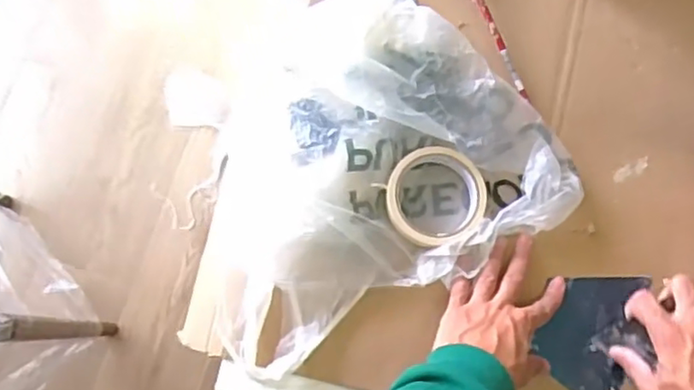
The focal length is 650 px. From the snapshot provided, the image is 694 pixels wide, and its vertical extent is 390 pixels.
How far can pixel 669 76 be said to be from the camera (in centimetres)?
65.8

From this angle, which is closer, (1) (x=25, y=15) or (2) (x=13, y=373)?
(2) (x=13, y=373)

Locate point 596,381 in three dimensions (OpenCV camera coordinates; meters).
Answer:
(0.240, 0.180, 0.594)

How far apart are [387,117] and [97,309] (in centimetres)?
99.8

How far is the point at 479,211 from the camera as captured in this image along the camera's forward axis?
2.027 ft

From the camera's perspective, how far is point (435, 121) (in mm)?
613

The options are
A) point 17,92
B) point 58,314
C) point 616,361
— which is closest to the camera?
point 616,361

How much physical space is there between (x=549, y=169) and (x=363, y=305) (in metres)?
0.222

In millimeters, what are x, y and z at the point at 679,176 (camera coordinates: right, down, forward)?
(334, -20, 625)

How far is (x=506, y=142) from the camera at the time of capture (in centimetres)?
63.8

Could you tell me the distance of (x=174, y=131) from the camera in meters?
1.484

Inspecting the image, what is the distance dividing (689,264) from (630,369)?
0.124m

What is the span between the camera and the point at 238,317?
1.993ft

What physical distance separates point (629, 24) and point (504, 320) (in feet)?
1.173

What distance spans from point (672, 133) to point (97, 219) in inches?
46.37

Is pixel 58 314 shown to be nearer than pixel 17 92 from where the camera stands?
Yes

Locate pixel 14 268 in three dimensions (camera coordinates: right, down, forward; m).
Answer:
(-0.647, 0.146, 1.324)

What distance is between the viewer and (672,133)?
64.0 centimetres

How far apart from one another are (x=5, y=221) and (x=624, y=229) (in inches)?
46.26

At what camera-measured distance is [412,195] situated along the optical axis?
641 mm

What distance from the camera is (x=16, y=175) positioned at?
148.6cm

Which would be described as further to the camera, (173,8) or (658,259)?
(173,8)

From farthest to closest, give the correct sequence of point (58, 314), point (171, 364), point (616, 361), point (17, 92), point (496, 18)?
1. point (17, 92)
2. point (171, 364)
3. point (58, 314)
4. point (496, 18)
5. point (616, 361)
